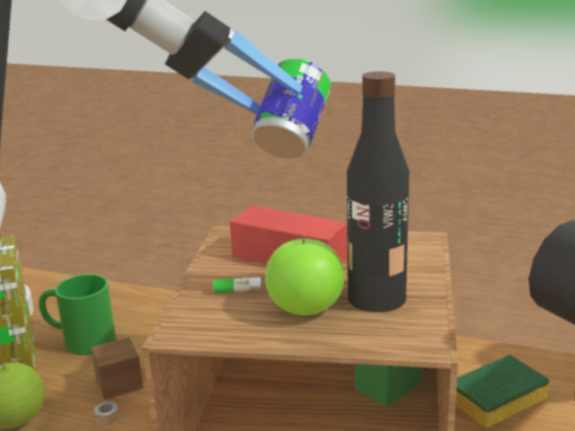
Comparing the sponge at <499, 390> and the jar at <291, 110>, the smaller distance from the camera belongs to the sponge.
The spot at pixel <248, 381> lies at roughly 98 centimeters from the camera.
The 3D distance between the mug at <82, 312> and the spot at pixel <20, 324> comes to 8 centimeters.
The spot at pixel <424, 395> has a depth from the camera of 94 centimeters.
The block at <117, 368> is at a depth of 96 centimeters.
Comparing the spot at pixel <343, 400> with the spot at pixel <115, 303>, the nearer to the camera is the spot at pixel <343, 400>.
